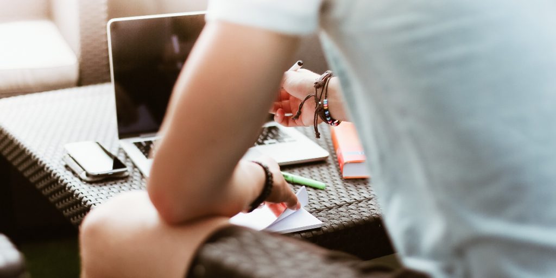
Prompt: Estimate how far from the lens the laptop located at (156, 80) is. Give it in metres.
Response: 1.40

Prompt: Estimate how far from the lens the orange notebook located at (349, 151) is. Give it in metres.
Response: 1.29

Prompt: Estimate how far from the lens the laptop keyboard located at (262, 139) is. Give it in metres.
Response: 1.40

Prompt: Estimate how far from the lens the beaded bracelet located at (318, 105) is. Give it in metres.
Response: 1.22

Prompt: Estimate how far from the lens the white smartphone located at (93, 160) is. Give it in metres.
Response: 1.26

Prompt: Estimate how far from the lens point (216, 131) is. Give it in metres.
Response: 0.85

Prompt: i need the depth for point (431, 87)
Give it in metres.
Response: 0.82

